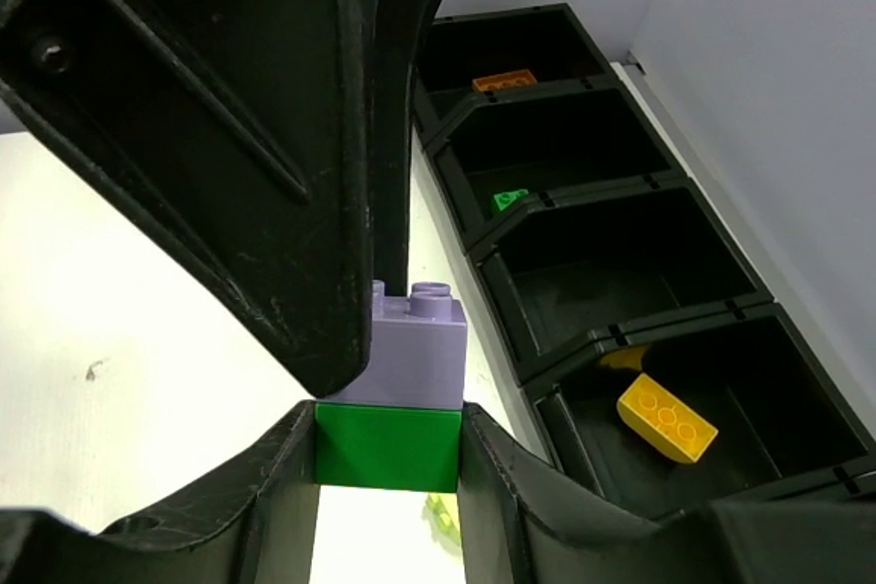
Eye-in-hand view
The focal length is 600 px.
- For the green brick at pixel (377, 447) to reach the yellow brick at pixel (649, 407), which depth direction relative to the camera is needed: farther or closer?
= farther
- Which is it in the photo: is the green brick at pixel (377, 447) to the left or to the right of the yellow brick at pixel (649, 407)?
= left
- In the robot's view, is the yellow brick at pixel (649, 407) wider than 68 millimetres? Write 1 for yes and 0 for no.
= 0
- If a person carried the yellow brick at pixel (649, 407) to the lilac brick at pixel (416, 363), would they be moving it farther from the camera or closer to the camera?
= closer
- which way does the lilac brick at pixel (416, 363) need to move to get to the yellow brick at pixel (649, 407)? left or right?
= right
